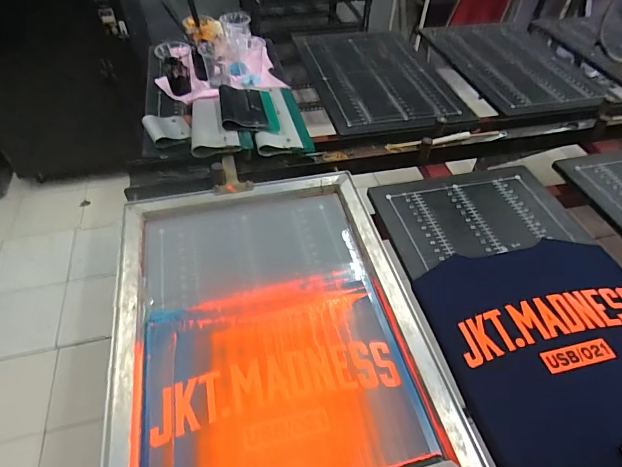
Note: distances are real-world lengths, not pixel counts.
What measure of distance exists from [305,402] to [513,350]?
334mm

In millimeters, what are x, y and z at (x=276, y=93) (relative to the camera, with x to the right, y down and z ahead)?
(-91, -367, 1033)

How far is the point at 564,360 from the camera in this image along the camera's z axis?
2.001 feet

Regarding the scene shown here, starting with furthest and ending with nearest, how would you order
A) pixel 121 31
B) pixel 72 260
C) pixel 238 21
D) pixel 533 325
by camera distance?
pixel 72 260 → pixel 121 31 → pixel 238 21 → pixel 533 325

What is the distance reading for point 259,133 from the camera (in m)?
0.860

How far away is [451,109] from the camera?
1.071 metres

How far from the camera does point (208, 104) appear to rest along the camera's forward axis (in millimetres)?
961

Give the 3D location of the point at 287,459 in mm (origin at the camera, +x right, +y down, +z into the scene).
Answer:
(-31, 294, 512)

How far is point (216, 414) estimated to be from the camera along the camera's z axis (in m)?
0.543

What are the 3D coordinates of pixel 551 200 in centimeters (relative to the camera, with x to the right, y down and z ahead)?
(51.6, -7.1, 84.3)

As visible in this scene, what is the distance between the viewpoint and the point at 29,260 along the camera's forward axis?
1672 mm

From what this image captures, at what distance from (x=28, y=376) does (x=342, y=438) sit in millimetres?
1296

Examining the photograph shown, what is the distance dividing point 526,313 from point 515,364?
102 mm

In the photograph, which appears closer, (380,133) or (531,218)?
(531,218)

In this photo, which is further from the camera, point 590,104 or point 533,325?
point 590,104

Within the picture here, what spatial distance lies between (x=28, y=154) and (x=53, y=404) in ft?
3.602

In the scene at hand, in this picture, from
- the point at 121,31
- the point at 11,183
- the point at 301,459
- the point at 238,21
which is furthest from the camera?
the point at 11,183

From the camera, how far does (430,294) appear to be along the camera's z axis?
68.7 cm

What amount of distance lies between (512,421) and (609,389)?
0.485ft

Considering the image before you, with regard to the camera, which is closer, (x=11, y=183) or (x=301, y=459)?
(x=301, y=459)

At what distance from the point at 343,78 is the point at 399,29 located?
147.5 centimetres

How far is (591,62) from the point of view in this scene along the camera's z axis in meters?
1.331

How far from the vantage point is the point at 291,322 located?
2.096 ft
